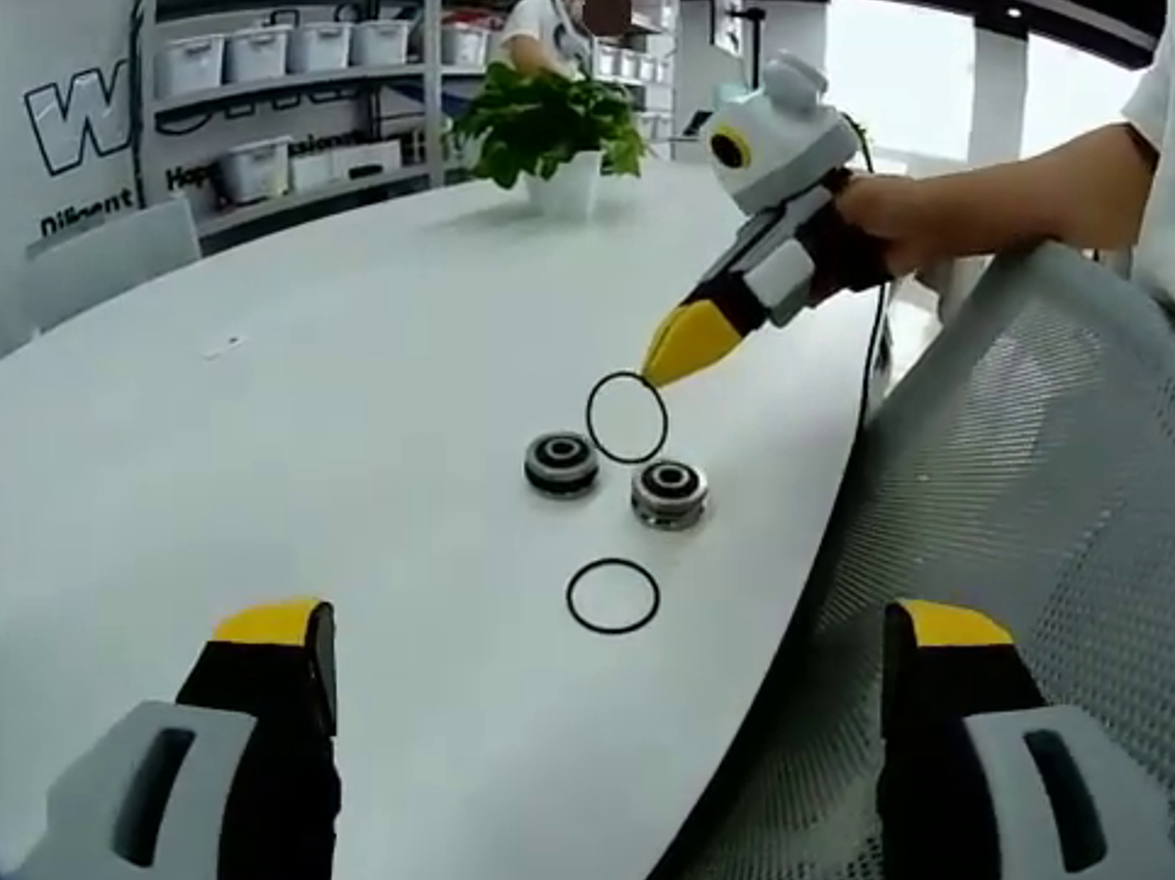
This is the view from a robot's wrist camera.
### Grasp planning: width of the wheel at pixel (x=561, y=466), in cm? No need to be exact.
4 centimetres

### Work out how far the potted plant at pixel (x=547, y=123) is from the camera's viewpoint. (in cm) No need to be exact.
82 centimetres

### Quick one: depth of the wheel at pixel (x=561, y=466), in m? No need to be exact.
0.28 metres

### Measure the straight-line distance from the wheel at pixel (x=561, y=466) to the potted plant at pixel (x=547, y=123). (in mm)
740 millimetres

